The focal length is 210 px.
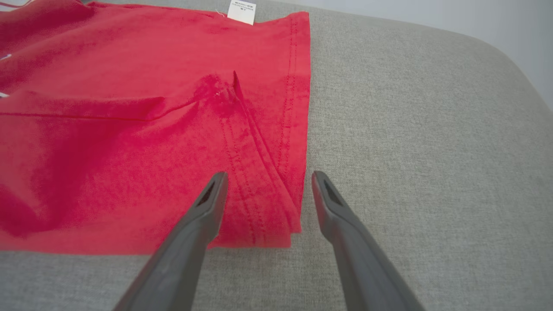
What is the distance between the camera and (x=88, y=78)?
0.486 ft

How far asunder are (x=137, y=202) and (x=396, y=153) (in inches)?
6.59

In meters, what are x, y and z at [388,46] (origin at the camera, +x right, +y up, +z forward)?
(0.120, 0.114, 0.221)

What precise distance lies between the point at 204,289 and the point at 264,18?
24.1cm

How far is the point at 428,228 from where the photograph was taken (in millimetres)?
129

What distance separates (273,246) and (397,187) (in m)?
0.090

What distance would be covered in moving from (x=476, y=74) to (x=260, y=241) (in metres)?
0.289

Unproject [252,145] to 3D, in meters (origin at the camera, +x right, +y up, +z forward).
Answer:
(-0.014, 0.005, 0.129)

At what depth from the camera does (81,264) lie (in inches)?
3.95

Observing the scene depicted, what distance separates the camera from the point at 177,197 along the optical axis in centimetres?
11.5

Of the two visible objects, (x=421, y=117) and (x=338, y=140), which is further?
(x=421, y=117)

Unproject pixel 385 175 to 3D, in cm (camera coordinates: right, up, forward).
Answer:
(7.4, -1.4, 14.1)

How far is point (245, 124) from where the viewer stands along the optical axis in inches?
5.27

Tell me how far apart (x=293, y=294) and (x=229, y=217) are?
0.166ft

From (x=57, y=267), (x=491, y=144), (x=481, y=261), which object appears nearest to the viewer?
(x=57, y=267)

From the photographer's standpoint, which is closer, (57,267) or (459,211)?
(57,267)

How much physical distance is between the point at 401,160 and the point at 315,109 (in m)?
0.071

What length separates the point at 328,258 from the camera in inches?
4.51

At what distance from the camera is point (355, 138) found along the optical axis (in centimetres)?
15.2

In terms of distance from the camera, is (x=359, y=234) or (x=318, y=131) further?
(x=318, y=131)

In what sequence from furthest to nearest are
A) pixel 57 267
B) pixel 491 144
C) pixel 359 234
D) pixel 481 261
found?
pixel 491 144 → pixel 481 261 → pixel 57 267 → pixel 359 234

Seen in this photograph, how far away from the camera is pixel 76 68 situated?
152 millimetres

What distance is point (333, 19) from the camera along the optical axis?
24.1 centimetres
